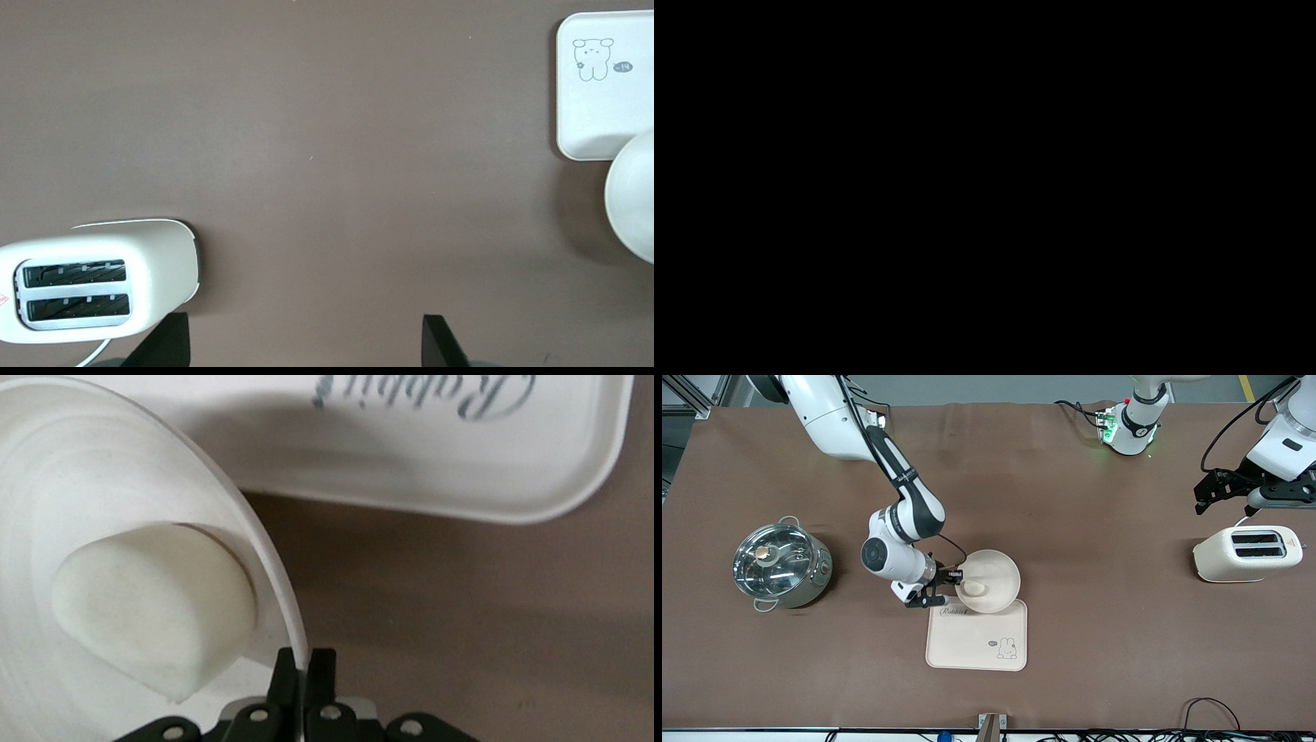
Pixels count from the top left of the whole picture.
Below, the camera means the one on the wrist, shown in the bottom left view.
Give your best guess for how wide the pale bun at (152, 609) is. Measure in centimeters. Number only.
6.5
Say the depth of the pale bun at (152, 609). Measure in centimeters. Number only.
15.6
